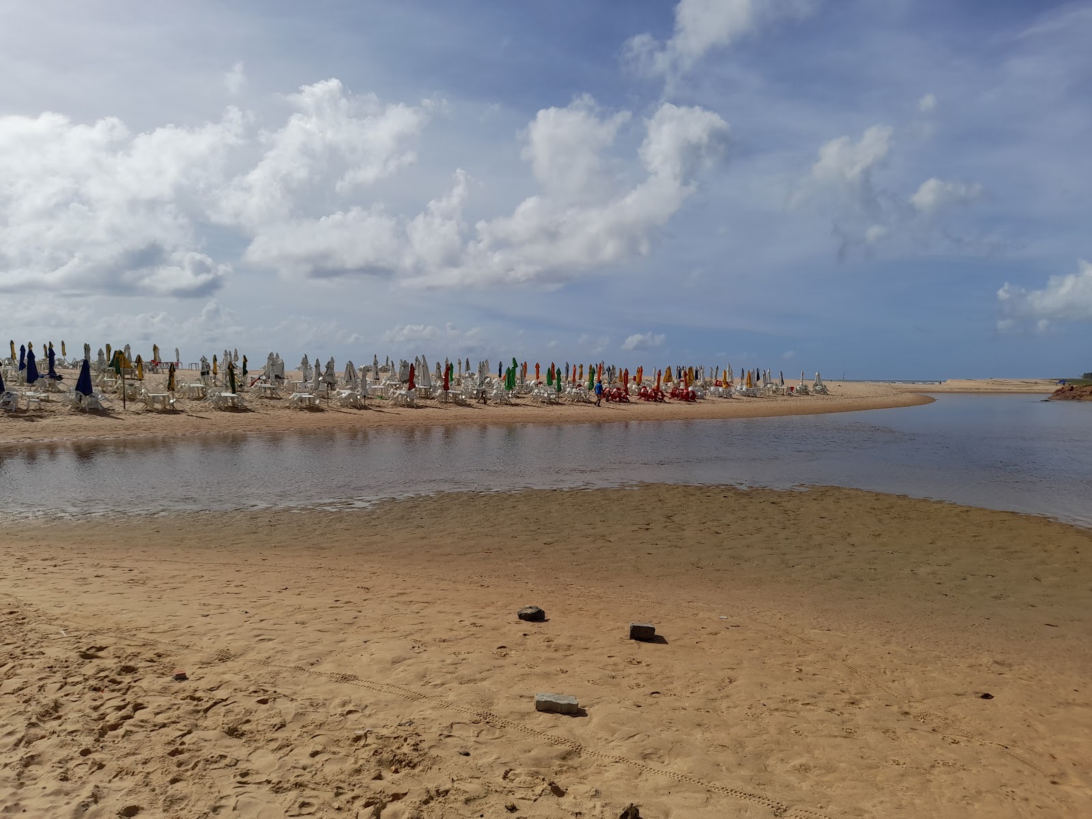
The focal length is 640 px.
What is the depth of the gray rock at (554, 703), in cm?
450.4
